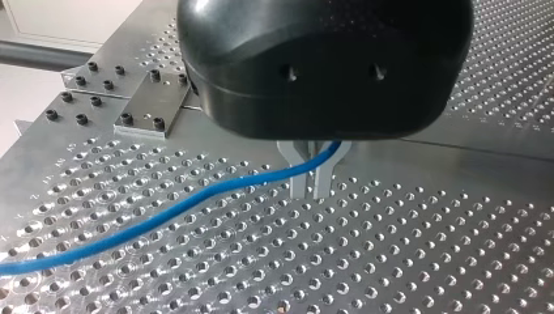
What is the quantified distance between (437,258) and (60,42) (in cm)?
187.3

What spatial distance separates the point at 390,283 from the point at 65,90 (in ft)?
1.189

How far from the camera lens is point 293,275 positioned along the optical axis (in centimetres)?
28.4

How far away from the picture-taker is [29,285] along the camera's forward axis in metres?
0.260

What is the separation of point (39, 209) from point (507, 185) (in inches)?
15.83

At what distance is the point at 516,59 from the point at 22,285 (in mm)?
627

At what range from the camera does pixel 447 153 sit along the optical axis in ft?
1.306

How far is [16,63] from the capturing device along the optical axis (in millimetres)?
513

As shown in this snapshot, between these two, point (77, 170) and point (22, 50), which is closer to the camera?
point (77, 170)

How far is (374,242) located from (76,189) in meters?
0.241

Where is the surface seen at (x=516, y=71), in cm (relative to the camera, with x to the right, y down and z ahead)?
(31.5, -13.1, 53.4)

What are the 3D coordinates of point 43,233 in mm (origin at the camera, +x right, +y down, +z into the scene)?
(-172, 46, 289)

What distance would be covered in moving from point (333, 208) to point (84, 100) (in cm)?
27.3

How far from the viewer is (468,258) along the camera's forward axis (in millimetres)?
310

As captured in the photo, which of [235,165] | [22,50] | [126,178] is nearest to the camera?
[126,178]

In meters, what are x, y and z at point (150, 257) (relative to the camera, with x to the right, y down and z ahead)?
(-0.093, 0.062, 0.283)

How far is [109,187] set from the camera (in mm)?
325

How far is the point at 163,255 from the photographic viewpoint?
0.937 ft

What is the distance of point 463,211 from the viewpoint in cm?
34.5

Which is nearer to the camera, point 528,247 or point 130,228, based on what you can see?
point 130,228

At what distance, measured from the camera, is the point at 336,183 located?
0.353m

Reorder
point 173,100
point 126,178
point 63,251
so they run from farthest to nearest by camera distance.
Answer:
point 173,100
point 126,178
point 63,251

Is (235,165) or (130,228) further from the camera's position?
(235,165)
